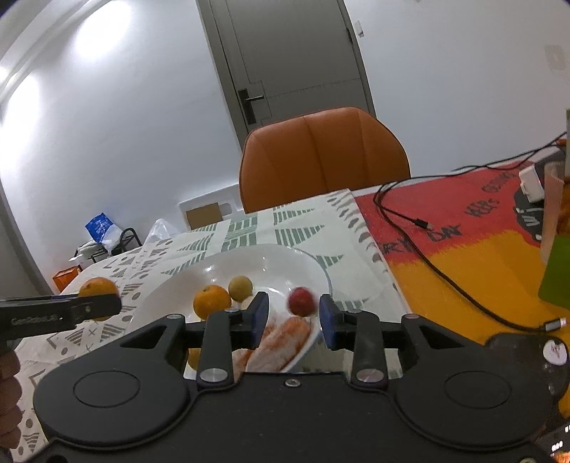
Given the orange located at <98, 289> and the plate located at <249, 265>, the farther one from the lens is the plate.
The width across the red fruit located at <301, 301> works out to 0.021 m.
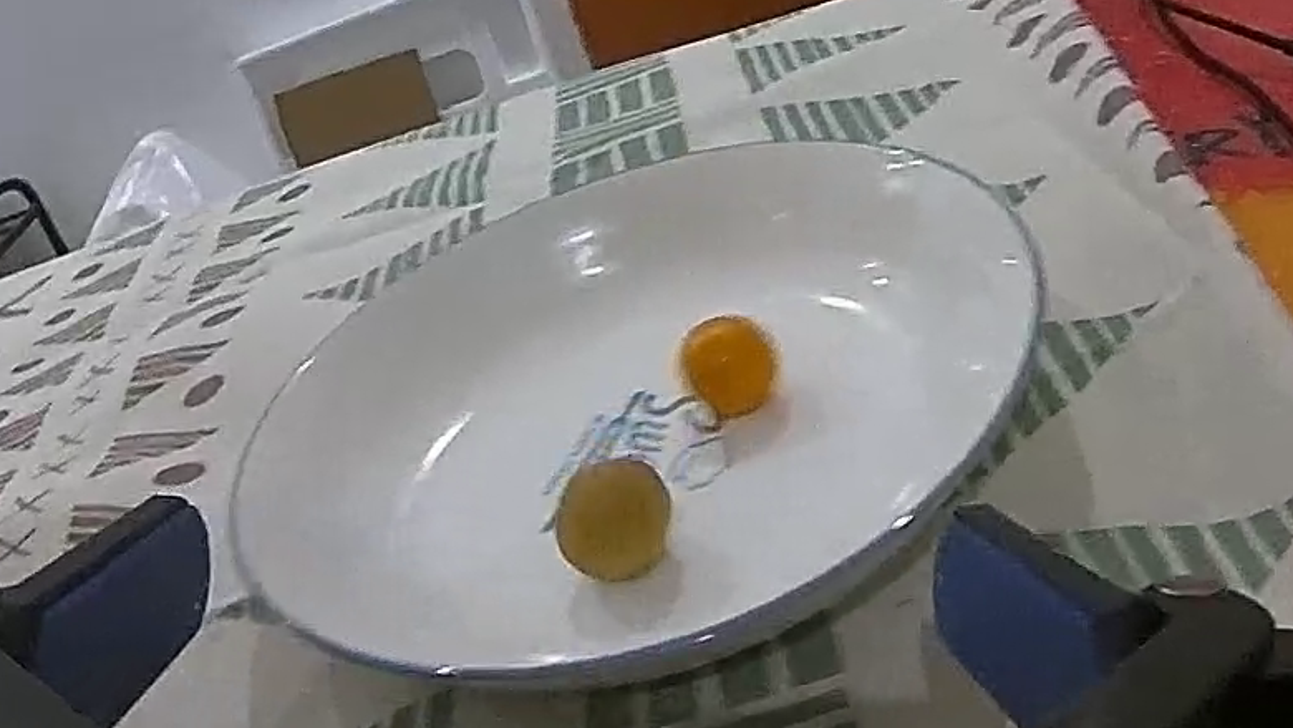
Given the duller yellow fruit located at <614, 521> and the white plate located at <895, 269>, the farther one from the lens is the white plate.
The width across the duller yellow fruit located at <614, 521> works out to 0.027 m.
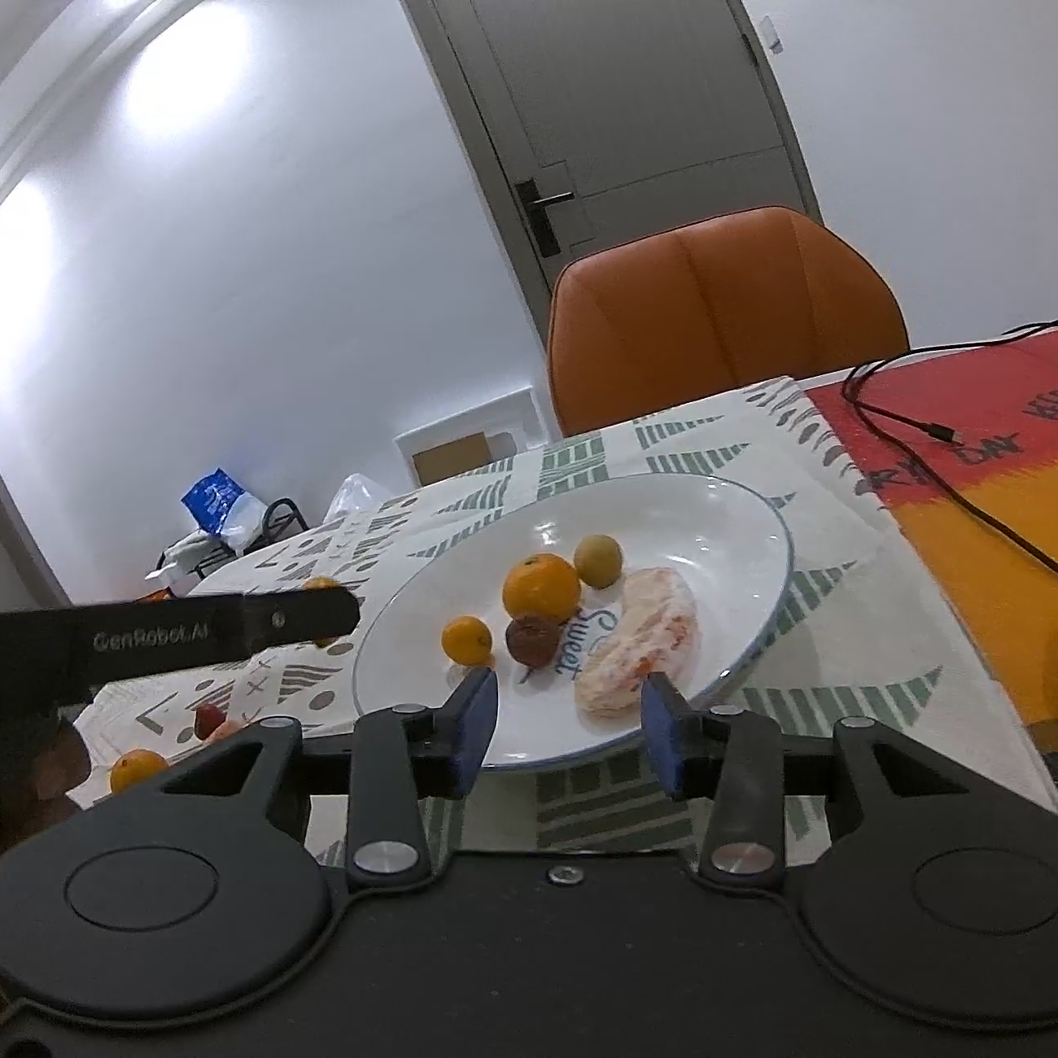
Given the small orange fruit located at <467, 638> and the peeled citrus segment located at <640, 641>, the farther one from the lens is the small orange fruit.
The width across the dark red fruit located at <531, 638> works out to 0.025 m.
